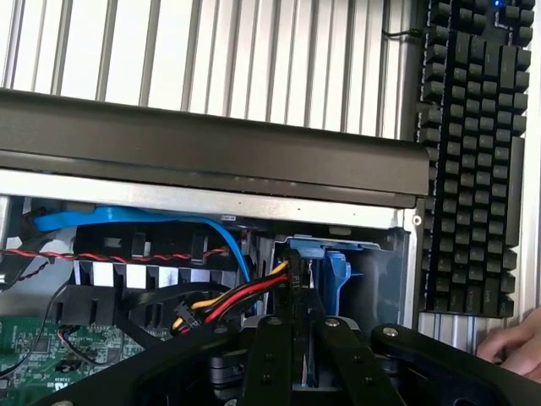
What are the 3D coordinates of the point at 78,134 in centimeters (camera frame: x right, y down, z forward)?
(-8.5, -3.2, 14.6)

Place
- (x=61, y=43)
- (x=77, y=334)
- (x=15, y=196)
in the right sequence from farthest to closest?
1. (x=61, y=43)
2. (x=77, y=334)
3. (x=15, y=196)

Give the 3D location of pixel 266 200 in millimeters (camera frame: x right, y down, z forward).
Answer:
(-2, -3, 157)

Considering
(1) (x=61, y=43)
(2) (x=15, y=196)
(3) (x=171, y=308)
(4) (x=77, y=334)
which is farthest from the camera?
(1) (x=61, y=43)

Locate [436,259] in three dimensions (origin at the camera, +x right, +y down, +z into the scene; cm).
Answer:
(16.1, 5.1, 32.0)

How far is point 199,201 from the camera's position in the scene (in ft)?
0.502

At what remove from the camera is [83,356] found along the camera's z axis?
27.4 centimetres

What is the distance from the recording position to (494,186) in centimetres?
33.6

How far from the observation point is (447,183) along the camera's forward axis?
1.067 feet

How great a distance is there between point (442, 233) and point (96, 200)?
0.304m

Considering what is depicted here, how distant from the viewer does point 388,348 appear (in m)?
0.101

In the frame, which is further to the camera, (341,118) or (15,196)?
(341,118)

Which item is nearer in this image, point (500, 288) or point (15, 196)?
point (15, 196)

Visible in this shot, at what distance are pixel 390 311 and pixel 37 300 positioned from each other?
0.291 metres

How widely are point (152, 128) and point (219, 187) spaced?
0.041 metres

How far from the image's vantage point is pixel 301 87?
0.346 m

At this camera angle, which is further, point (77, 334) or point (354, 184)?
point (77, 334)

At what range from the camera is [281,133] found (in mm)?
162

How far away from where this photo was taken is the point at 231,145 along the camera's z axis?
0.156 meters

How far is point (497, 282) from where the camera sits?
332 mm

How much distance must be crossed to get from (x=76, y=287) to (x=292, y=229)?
146mm

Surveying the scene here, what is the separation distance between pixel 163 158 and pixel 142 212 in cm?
3.0
